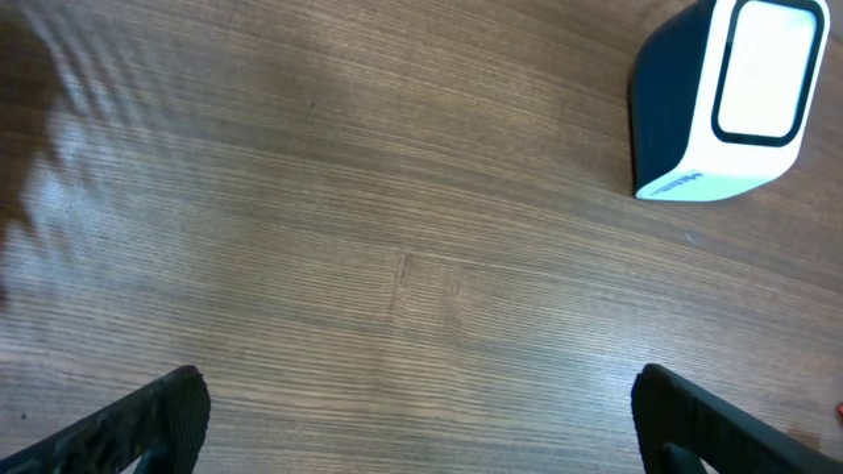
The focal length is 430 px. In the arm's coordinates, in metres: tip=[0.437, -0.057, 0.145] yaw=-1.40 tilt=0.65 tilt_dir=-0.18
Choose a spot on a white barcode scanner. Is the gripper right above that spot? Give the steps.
White barcode scanner: pixel (727, 66)
Going straight down, the gripper lands at: (348, 335)
Offset right in the image ≈ 0.202 m
Offset up in the image ≈ 0.156 m
Image right, in the arm's axes = (cos(yaw), sin(yaw)) = (cos(-1.40), sin(-1.40)) = (0.170, -0.985)
Image up, in the arm's axes = (-sin(yaw), cos(yaw)) = (0.985, 0.170)
Move = offset right × image right + offset up × image up = 0.202 × (0.170, -0.985) + 0.156 × (0.985, 0.170) = (0.188, -0.172) m
New position = tip + move = (0.437, -0.057) + (0.188, -0.172) = (0.625, -0.229) m
Distance to move = √(0.188² + (-0.172)²) = 0.255 m
Lined up (within 0.02 m)? 0.255 ≥ 0.02, so no
